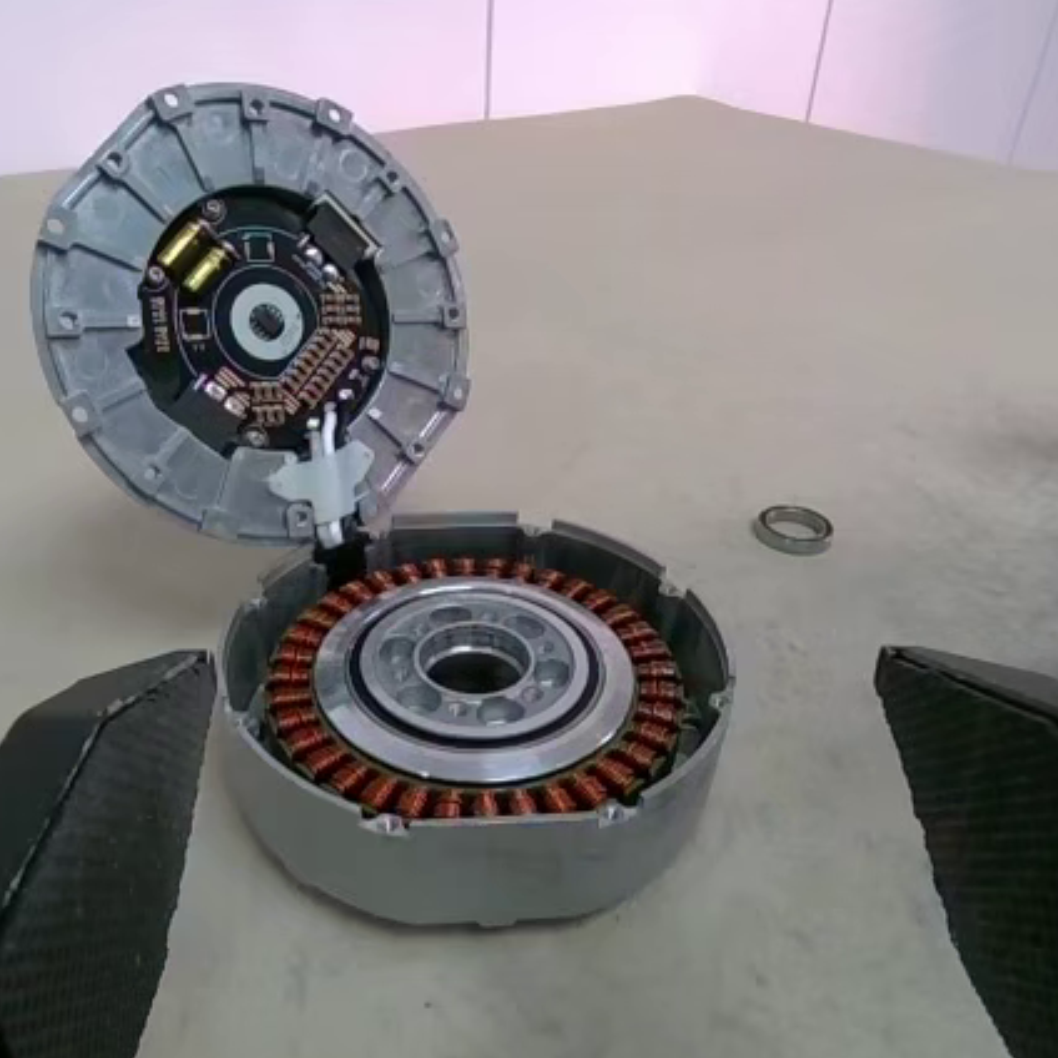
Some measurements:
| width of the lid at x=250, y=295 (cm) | 7.0 |
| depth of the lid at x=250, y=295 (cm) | 15.8 |
